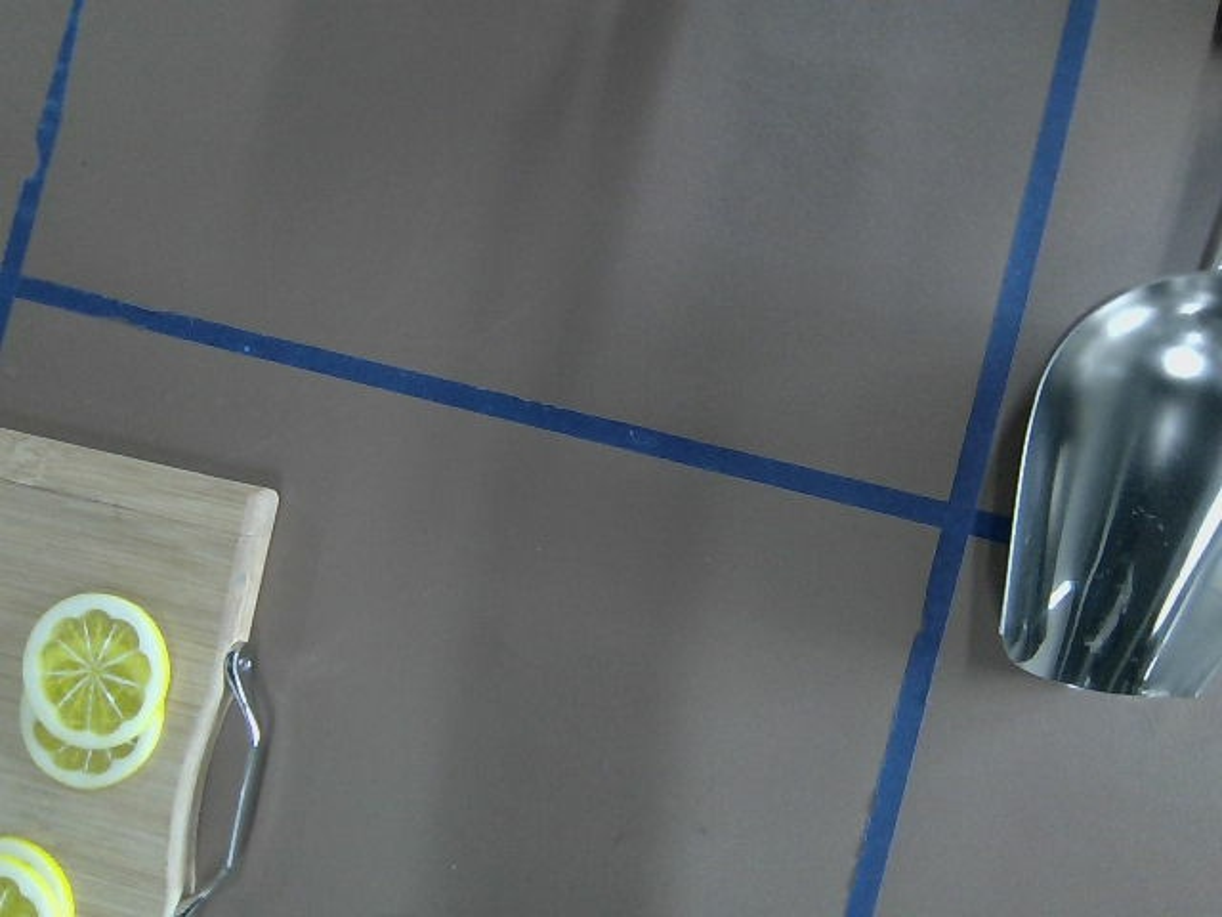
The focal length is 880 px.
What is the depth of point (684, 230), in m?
0.347
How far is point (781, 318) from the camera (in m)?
0.341
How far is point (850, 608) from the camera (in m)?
0.334
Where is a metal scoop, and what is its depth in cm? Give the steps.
Position in the image: (1114, 577)
Edges: (1111, 300), (1111, 690)
Apparent span = 690 - 300 = 390 px
Actual span ≈ 13.5 cm
Depth = focal length · actual span / apparent span = 880 · 13.5 / 390 = 30.5 cm
